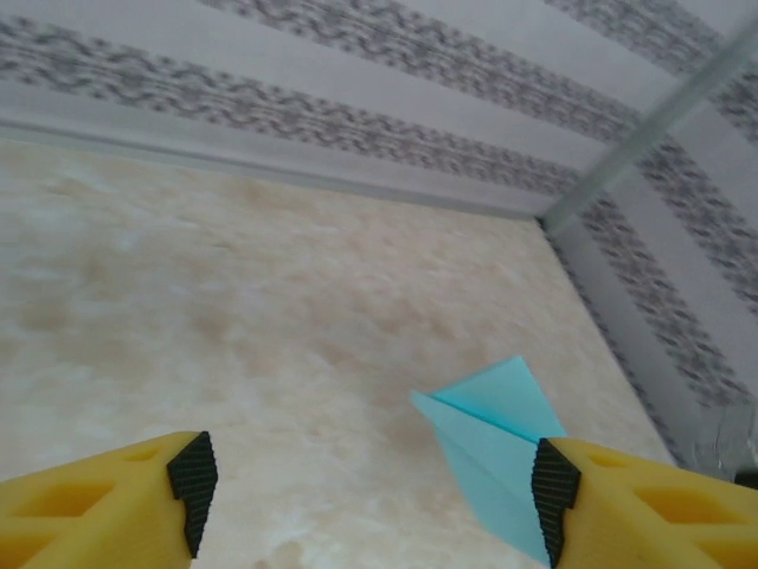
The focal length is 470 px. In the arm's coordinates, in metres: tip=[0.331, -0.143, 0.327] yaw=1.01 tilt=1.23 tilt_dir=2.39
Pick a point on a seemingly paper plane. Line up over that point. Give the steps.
Seemingly paper plane: at (490, 420)
Where the gripper would land: below the picture
Error right in the picture ≈ 0.144 m
Error up in the picture ≈ 0.090 m
Picture right, in the arm's axes = (cos(yaw), sin(yaw)) = (cos(1.01), sin(1.01)) = (0.532, 0.847)
Picture up, in the arm's axes = (-sin(yaw), cos(yaw)) = (-0.847, 0.532)
Move = error right × picture right + error up × picture up = 0.144 × (0.532, 0.847) + 0.090 × (-0.847, 0.532) = (0.000, 0.170) m
Target = tip + move = (0.331, -0.143) + (0.000, 0.170) = (0.331, 0.027) m
Distance to move = √(0.000² + 0.170²) = 0.170 m
Lined up before moving (within 0.02 m)? 0.170 ≥ 0.02, so no
